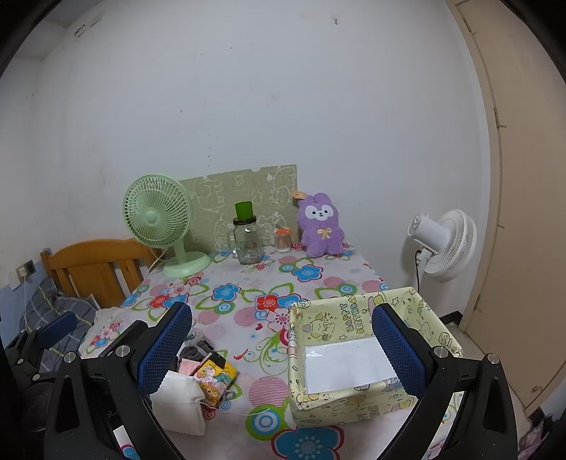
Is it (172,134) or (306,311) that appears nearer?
(306,311)

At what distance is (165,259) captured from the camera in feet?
2.583

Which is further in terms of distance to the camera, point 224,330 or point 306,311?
point 224,330

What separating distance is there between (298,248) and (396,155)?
0.528 metres

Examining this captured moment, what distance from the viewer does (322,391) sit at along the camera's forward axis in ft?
0.797

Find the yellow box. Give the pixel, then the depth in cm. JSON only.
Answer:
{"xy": [340, 400], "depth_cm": 15.7}

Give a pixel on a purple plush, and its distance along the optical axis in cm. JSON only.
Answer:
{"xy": [320, 226], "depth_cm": 66.2}

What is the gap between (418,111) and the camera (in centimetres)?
64.5

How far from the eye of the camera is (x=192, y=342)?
12.11 inches

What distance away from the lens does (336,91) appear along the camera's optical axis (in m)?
0.624

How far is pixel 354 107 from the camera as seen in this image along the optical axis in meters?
0.648

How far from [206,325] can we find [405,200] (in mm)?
828

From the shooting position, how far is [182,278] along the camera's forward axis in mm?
614

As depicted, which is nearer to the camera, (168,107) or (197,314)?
(197,314)

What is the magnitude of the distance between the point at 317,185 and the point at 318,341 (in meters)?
0.561

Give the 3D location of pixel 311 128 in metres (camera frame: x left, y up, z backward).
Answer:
(-0.106, 0.393, -0.673)

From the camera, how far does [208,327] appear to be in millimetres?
404

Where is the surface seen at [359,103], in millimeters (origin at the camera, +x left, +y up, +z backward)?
(-286, 509, -641)

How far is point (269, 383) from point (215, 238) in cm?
60.6
